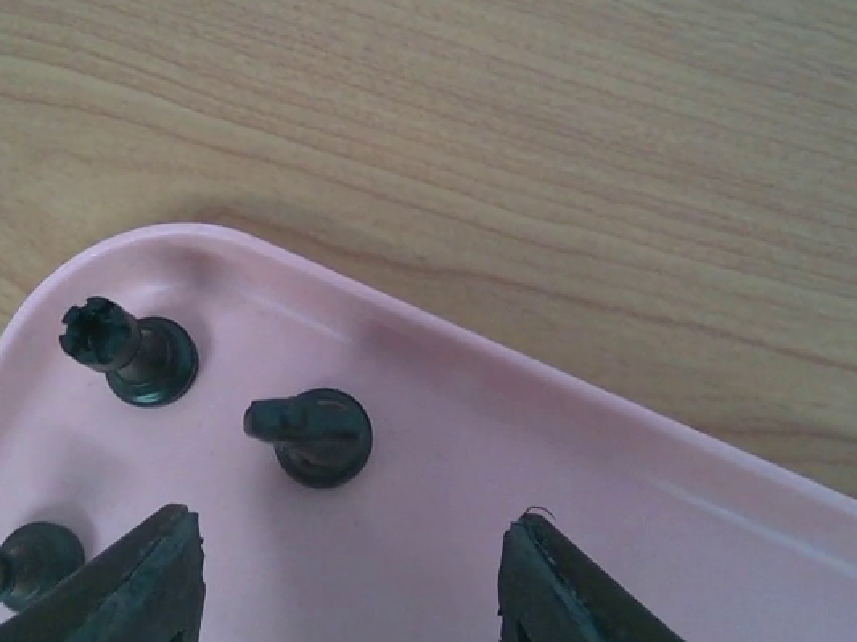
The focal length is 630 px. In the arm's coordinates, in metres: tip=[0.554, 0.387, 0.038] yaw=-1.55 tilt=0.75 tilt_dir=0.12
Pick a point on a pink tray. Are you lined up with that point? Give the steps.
Pink tray: pixel (351, 594)
Where the gripper would land if lowered vertically: (365, 543)
Offset right in the image ≈ -0.002 m
Offset up in the image ≈ -0.009 m
Image right, in the arm's axes = (cos(yaw), sin(yaw)) = (cos(-1.55), sin(-1.55)) = (0.021, -1.000)
Image up, in the arm's axes = (-sin(yaw), cos(yaw)) = (1.000, 0.021)
Move = offset right * image right + offset up * image up = -0.002 * (0.021, -1.000) + (-0.009) * (1.000, 0.021) = (-0.009, 0.002) m
Goal = tip + move = (0.554, 0.387) + (-0.009, 0.002) = (0.545, 0.389) m
Length of the move = sqrt((-0.009)^2 + 0.002^2) = 0.009 m
Lined up (within 0.02 m)? 0.009 < 0.02, so yes
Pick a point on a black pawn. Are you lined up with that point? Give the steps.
Black pawn: pixel (18, 573)
Where the gripper would land if lowered vertically: (365, 543)
Offset right in the image ≈ -0.055 m
Offset up in the image ≈ -0.006 m
Image right, in the arm's axes = (cos(yaw), sin(yaw)) = (cos(-1.55), sin(-1.55)) = (0.021, -1.000)
Image up, in the arm's axes = (-sin(yaw), cos(yaw)) = (1.000, 0.021)
Move = offset right * image right + offset up * image up = -0.055 * (0.021, -1.000) + (-0.006) * (1.000, 0.021) = (-0.007, 0.055) m
Goal = tip + move = (0.554, 0.387) + (-0.007, 0.055) = (0.547, 0.442) m
Length of the move = sqrt((-0.007)^2 + 0.055^2) = 0.055 m
Lined up (within 0.02 m)? 0.055 >= 0.02, so no
